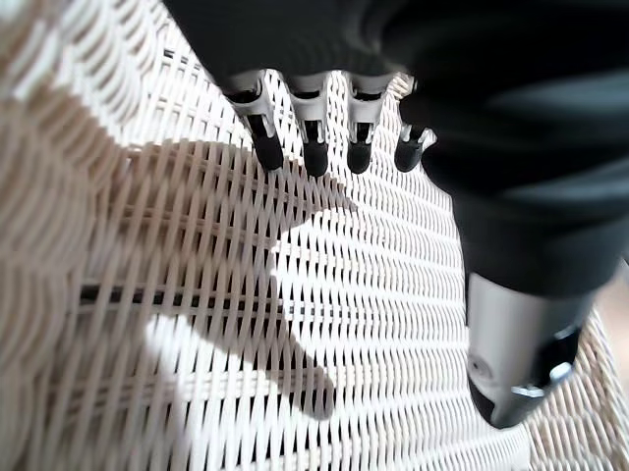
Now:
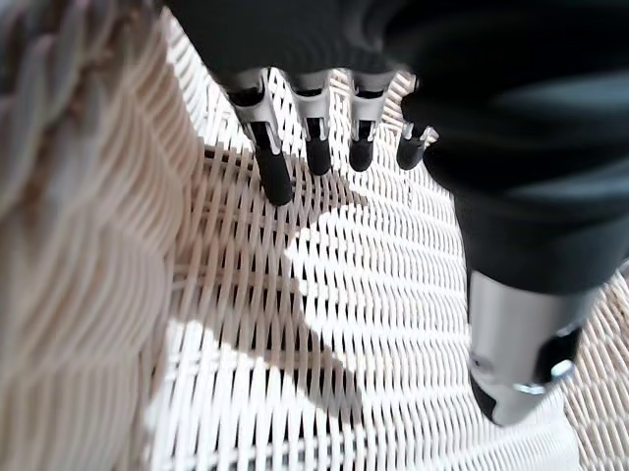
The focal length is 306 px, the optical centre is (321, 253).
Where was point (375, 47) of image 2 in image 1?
on the gripper
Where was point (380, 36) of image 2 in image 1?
on the gripper
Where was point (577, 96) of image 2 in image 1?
on the gripper
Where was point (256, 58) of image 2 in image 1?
on the gripper
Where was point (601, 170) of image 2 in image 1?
on the gripper
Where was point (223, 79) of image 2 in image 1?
on the gripper
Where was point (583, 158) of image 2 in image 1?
on the gripper
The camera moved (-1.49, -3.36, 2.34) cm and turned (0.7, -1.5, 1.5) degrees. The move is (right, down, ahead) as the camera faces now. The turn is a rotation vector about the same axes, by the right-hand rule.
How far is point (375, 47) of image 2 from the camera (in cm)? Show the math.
Same point in image 1: it moves with the camera, so can't triangulate
Depth ≈ 5.9 cm
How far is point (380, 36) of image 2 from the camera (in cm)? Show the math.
Same point in image 1: it moves with the camera, so can't triangulate
Depth ≈ 5.5 cm
